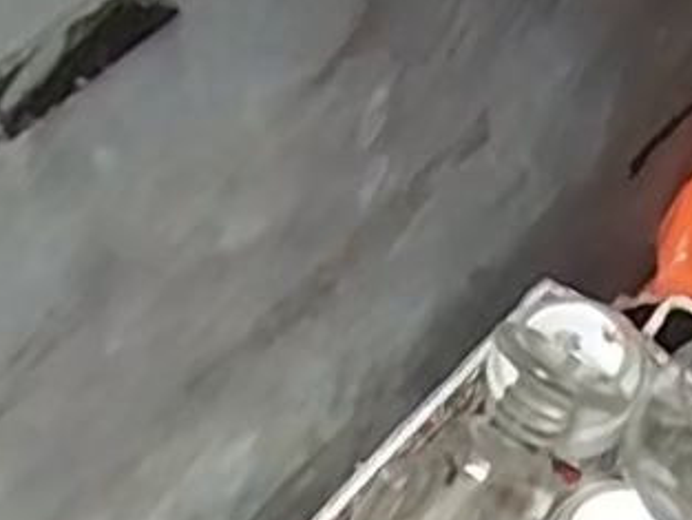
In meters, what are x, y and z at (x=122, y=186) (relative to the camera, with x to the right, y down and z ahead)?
(-0.070, -0.023, 0.458)

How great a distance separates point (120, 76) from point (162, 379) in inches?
5.91

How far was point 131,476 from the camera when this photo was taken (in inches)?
22.39

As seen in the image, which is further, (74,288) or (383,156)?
(383,156)

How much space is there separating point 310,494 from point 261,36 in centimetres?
28.7

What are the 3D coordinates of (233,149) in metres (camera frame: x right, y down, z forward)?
(-0.038, -0.038, 0.493)

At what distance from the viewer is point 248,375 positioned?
0.586 metres

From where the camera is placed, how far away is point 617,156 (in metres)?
0.776

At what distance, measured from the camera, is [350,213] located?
58.1cm

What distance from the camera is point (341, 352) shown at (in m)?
0.641

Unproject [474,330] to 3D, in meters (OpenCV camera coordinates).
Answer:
(0.067, 0.037, 0.727)

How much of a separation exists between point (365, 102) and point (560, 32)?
14.1 centimetres

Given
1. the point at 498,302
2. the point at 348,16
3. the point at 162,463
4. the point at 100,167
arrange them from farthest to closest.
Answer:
the point at 498,302
the point at 162,463
the point at 348,16
the point at 100,167

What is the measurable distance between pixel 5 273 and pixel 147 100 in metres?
0.068

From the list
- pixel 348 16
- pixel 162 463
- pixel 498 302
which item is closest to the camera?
pixel 348 16

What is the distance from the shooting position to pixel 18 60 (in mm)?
398

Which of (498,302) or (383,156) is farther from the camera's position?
(498,302)

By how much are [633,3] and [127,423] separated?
331 millimetres

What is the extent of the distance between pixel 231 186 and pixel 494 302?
0.841 feet

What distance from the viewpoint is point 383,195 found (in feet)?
1.948

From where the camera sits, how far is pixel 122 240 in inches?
18.61

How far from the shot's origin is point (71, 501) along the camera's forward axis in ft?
1.765
